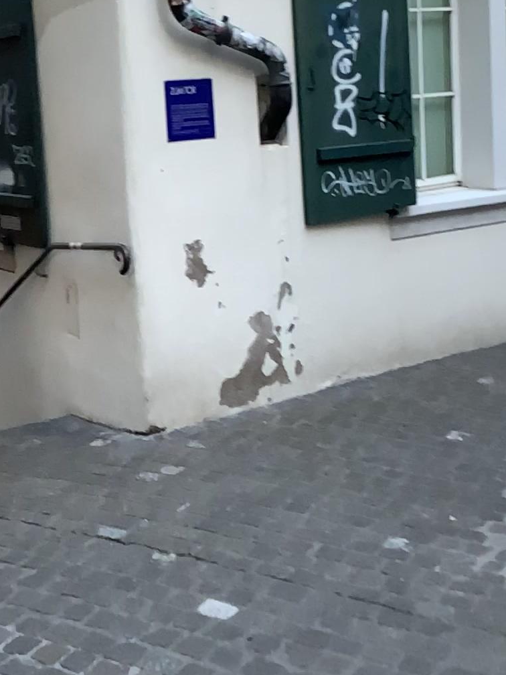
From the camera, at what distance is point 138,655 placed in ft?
9.68

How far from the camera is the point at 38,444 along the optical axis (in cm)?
482

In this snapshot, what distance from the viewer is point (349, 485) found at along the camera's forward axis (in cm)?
419

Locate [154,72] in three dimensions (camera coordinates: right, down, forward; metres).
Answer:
(-0.44, -1.18, 4.67)

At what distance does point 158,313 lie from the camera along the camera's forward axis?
15.9ft

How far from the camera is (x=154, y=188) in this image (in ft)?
15.6

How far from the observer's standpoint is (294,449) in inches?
182

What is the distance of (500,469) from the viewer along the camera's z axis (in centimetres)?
432

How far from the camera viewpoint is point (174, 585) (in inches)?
132

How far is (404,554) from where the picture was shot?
11.7 feet
